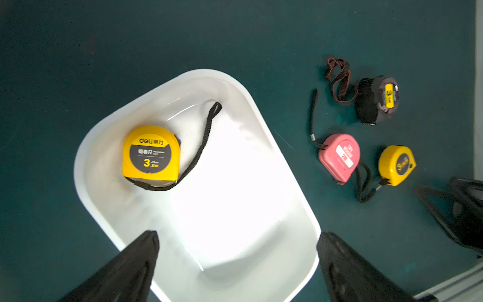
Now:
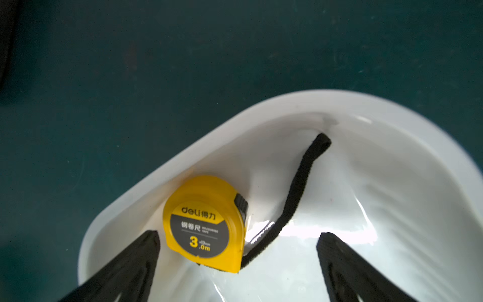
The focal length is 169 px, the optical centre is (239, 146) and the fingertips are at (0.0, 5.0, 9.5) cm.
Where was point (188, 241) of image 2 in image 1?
[143, 163]
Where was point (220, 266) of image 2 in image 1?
[165, 177]
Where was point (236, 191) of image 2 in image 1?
[173, 133]
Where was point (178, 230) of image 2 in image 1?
[136, 156]
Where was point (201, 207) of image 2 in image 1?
[153, 137]
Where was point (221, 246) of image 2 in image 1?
[166, 162]
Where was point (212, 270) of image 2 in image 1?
[156, 193]
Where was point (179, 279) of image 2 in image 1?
[130, 201]
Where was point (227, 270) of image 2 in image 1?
[168, 181]
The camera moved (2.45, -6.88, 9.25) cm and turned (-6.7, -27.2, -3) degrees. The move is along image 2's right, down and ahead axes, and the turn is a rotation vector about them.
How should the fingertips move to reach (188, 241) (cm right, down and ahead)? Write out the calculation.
Same point in image 1: (143, 163)
Lens distortion: small
With the camera's turn undone = (143, 163) rotated by (6.7, 27.2, 3) degrees = (232, 140)
Shift in y = 140 − 241 = -101 px
Pixels from centre = 140 − 146 = -6 px
Depth = (focal length × move down − pixels from centre × move ahead) / shift = (169 × (-6.88) − (-6) × 9.25) / (-101) = (-1162.72 − (-55.5)) / (-101) = -1107.22 / (-101) = 11.0 cm
Right of the camera ≈ -3.2 cm
Down from the camera ≈ 5.8 cm
Offset = (right, down, depth) − fingertips = (-3.2, 5.8, 11.0) − (0.0, 5.0, 9.5) = (-3.2, 0.8, 1.5) cm
Would closing now pinch that exact spot? maybe
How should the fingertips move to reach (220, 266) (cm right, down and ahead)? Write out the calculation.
Same point in image 1: (165, 177)
Lens distortion: small
With the camera's turn undone = (165, 177) rotated by (6.7, 27.2, 3) degrees = (249, 153)
Shift in y = 153 − 266 = -113 px
Pixels from centre = 153 − 146 = 7 px
Depth = (focal length × move down − pixels from centre × move ahead) / shift = (169 × (-6.88) − 7 × 9.25) / (-113) = (-1162.72 − 64.75) / (-113) = -1227.47 / (-113) = 10.9 cm
Right of the camera ≈ -1.2 cm
Down from the camera ≈ 7.3 cm
Offset = (right, down, depth) − fingertips = (-1.2, 7.3, 10.9) − (0.0, 5.0, 9.5) = (-1.2, 2.3, 1.4) cm
Would closing now pinch that exact spot? no
